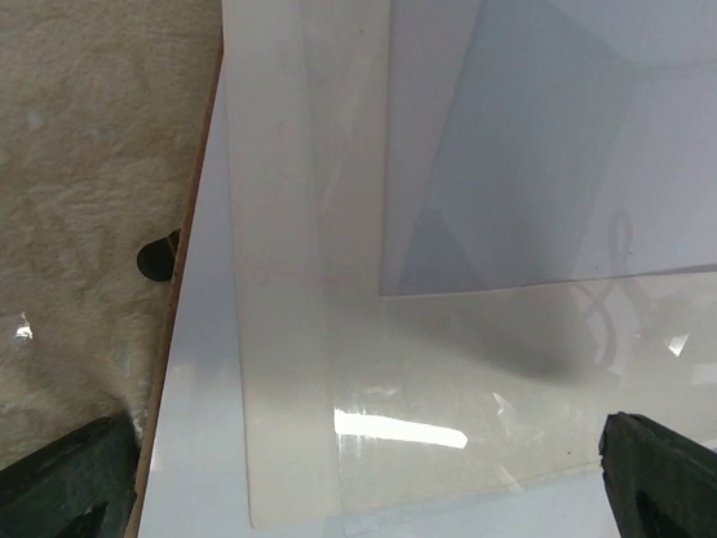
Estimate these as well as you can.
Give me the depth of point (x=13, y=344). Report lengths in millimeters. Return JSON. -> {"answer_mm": 87}
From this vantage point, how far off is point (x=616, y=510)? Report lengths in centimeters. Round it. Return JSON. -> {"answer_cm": 9}
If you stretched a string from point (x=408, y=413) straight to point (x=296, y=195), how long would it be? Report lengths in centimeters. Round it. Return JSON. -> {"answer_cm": 5}
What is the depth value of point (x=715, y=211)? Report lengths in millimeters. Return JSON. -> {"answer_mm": 109}
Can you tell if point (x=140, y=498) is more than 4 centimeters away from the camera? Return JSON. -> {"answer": true}
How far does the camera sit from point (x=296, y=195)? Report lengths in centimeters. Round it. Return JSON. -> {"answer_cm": 9}
